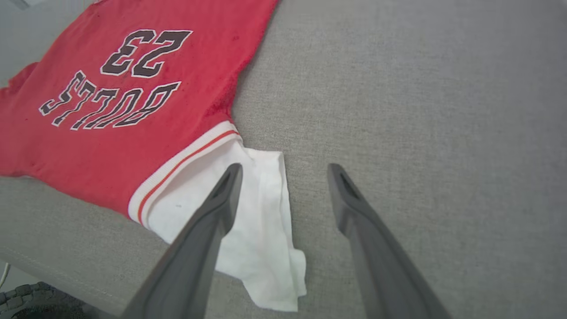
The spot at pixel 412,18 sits 23.5 centimetres from the camera.
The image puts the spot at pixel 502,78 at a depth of 18.7 centimetres.
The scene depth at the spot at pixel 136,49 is 25.8 centimetres.
